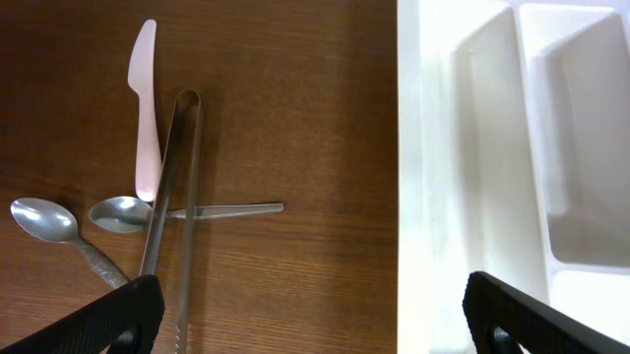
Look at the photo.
Question: The pale plastic knife @ (141, 63) relative to the end effector axis, up/down, as seen from the wrist camera? No need to be exact.
Answer: Up by 0.04 m

Question: quick check: the spoon @ (44, 219) left or right of the tool tip
Answer: Left

Question: left or right of the gripper, the pale plastic knife @ (141, 63)?
Answer: Left

